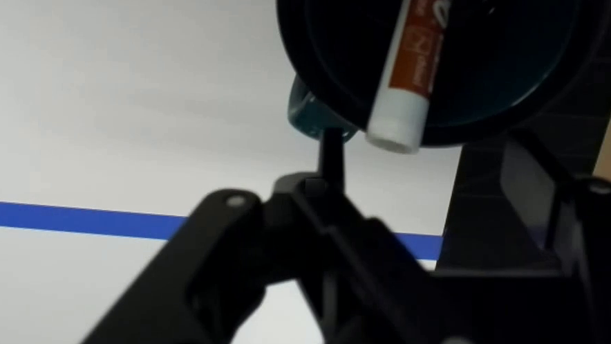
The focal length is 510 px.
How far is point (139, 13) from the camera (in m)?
0.26
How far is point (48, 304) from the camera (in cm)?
38.7
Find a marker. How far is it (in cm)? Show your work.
Location: (394, 133)
Edges: (396, 23), (443, 36)
Apparent size = √((443 − 396)² + (36 − 23)²) = 49 px
True size ≈ 1.7 cm
Distance from the camera = focal length × true size ÷ apparent size = 510 × 1.7 ÷ 49 = 17.7 cm
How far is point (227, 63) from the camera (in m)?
0.27
